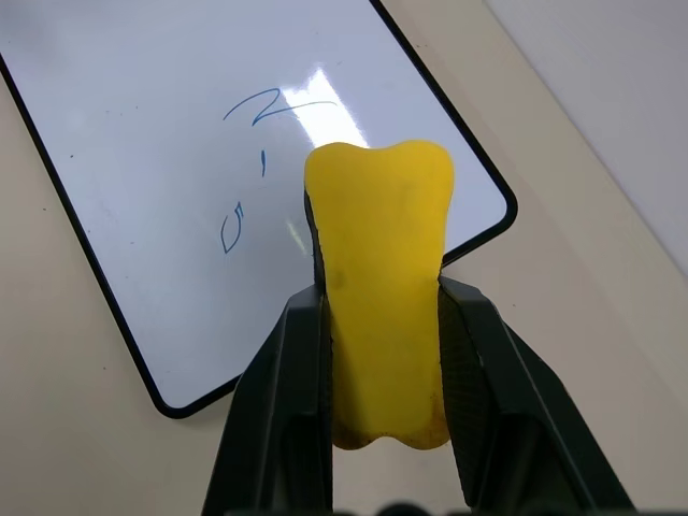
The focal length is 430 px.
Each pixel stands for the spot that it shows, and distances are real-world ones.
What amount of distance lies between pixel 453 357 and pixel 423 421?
1.6 cm

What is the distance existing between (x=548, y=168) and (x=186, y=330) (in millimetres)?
242

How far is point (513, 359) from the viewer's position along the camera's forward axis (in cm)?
6.8

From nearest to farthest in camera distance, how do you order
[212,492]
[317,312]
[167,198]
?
[212,492], [317,312], [167,198]

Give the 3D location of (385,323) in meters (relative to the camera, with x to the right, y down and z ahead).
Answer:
(0.010, 0.014, 0.088)

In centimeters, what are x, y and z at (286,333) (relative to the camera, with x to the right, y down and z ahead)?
(-0.9, 1.3, 7.5)

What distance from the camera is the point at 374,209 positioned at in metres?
0.095

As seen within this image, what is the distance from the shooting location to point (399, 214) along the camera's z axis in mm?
95

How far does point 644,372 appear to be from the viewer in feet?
0.821

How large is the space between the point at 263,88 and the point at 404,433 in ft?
0.703

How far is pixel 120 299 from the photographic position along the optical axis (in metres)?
0.226

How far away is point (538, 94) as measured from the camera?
28.5 cm

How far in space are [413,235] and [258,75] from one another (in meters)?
0.193

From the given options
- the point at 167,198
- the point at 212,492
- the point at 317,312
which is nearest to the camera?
the point at 212,492

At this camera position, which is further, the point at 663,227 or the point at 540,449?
the point at 663,227

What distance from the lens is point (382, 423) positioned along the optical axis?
0.279 feet

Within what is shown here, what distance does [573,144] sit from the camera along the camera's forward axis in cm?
28.1

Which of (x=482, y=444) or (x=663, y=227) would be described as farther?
(x=663, y=227)

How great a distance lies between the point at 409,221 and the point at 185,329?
0.542 ft

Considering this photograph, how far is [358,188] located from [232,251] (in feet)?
0.479

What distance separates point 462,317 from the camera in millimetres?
76

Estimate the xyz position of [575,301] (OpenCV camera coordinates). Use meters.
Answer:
(0.144, 0.027, 0.255)

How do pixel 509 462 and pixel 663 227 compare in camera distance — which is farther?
pixel 663 227
